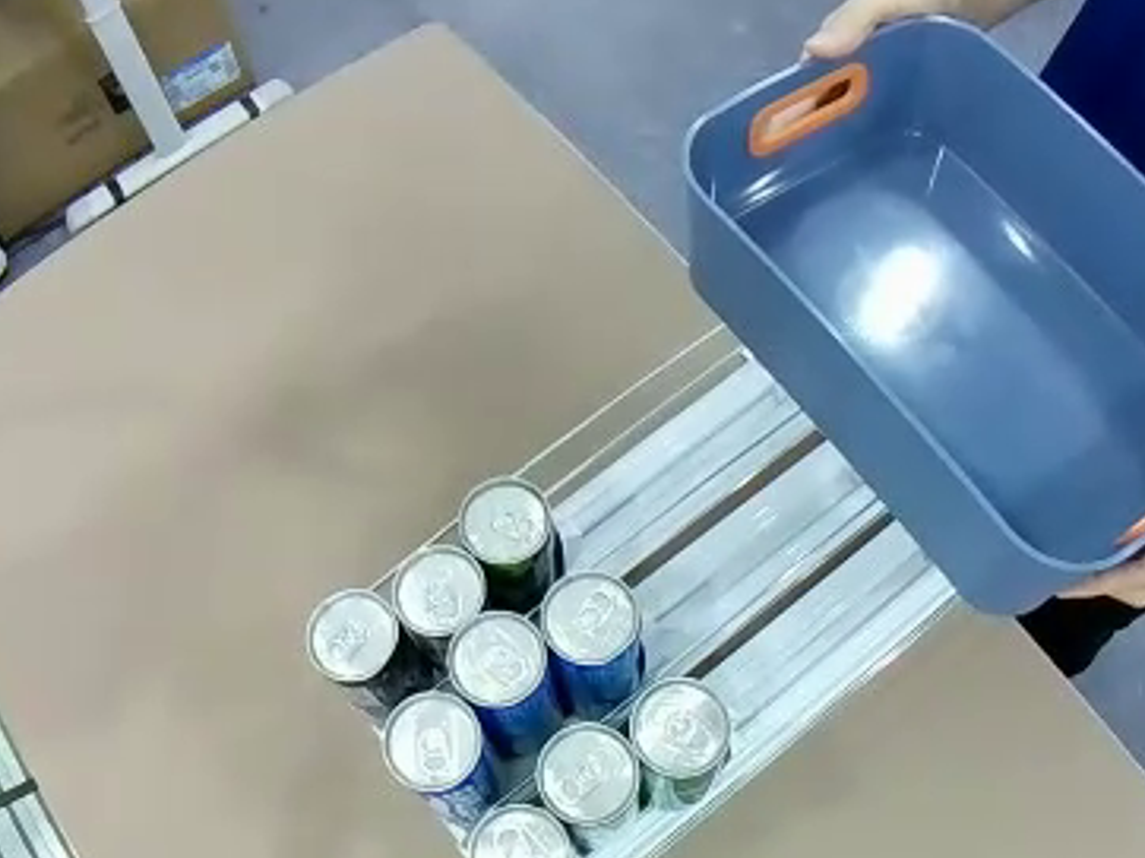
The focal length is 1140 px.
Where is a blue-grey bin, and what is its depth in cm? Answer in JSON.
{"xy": [982, 302], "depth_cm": 58.2}
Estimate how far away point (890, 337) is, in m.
0.58
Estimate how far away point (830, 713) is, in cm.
71.7
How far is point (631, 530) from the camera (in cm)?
75.0
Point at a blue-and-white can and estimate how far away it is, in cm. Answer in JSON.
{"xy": [589, 609], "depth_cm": 59.0}
